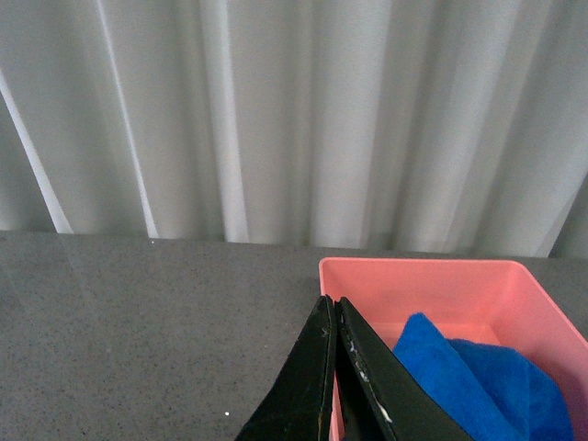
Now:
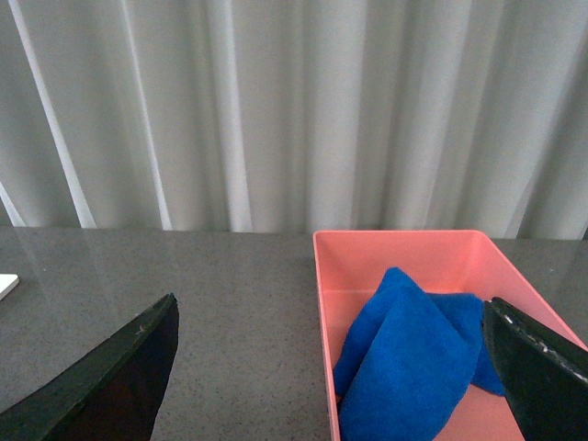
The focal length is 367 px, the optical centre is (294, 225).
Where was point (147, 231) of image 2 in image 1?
[130, 239]
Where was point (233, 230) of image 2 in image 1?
[228, 239]
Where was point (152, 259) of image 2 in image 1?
[132, 275]
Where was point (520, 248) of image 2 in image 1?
[553, 270]
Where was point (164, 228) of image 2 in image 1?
[150, 235]
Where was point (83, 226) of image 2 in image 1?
[58, 230]
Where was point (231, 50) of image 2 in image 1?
[223, 32]
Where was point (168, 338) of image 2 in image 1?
on the gripper
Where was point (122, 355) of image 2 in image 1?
on the gripper
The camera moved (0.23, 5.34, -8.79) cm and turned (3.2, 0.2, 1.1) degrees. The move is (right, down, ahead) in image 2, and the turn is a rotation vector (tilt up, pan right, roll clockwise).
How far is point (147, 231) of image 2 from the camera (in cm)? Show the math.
Same point in image 1: (130, 239)
Lens distortion: small
Corrected for the turn = (130, 239) rotated by (-3.2, -0.2, -1.1) degrees = (128, 263)
Parallax in y = 263 - 231 = 32 px
Pixels from centre = 263 - 225 = 38 px
Depth = (focal length * move down - pixels from centre * move ahead) / parallax = (367 * 5.34 - 38 * (-8.79)) / 32 = (1959.78 - (-334.02)) / 32 = 2293.8 / 32 = 71.7 cm
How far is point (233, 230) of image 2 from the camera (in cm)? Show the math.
Same point in image 1: (228, 239)
Lens distortion: small
Corrected for the turn = (228, 239) rotated by (-3.2, -0.2, -1.1) degrees = (227, 261)
Parallax in y = 261 - 230 = 31 px
Pixels from centre = 261 - 225 = 36 px
Depth = (focal length * move down - pixels from centre * move ahead) / parallax = (367 * 5.34 - 36 * (-8.79)) / 31 = (1959.78 - (-316.44)) / 31 = 2276.22 / 31 = 73.4 cm
